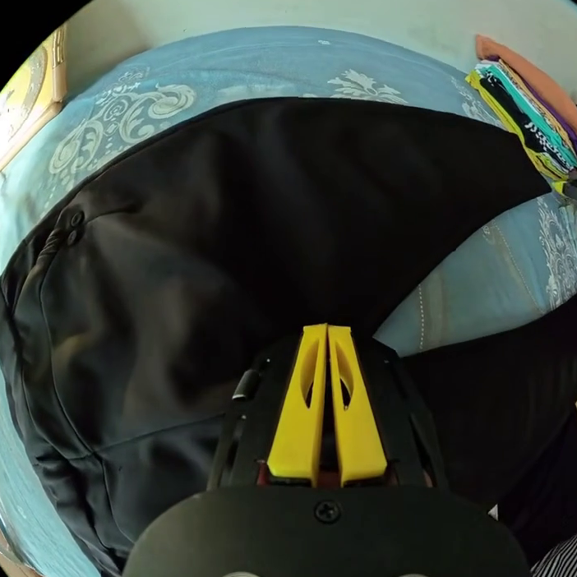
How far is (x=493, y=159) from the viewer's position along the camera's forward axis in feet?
0.98

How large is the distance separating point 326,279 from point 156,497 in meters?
0.25

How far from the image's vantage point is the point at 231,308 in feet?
0.59

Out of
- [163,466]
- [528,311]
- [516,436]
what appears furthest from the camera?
[528,311]

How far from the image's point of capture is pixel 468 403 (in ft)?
0.61

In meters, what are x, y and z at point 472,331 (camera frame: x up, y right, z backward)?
(-0.043, 0.224, -0.223)

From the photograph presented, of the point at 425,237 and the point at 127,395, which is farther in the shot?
the point at 425,237

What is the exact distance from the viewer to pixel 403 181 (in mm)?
251

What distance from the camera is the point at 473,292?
23.6 centimetres

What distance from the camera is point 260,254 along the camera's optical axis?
0.20 metres

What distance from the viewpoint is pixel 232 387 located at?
0.15 meters

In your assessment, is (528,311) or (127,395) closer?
(127,395)

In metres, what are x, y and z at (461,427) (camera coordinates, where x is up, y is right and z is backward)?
(-0.150, 0.193, -0.178)

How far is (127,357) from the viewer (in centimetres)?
17.2

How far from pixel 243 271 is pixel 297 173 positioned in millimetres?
125

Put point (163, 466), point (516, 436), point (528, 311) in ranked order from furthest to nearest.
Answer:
point (528, 311) > point (516, 436) > point (163, 466)

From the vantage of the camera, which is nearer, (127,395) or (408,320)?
(127,395)

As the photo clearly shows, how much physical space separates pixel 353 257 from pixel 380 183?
0.11m

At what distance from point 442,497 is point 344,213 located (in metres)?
0.23

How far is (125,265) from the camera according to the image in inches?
7.63

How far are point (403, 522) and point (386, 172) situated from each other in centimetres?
30.8

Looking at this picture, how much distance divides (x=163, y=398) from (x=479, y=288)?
1.205ft

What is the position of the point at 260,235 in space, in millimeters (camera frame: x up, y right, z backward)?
(48, -26, -208)
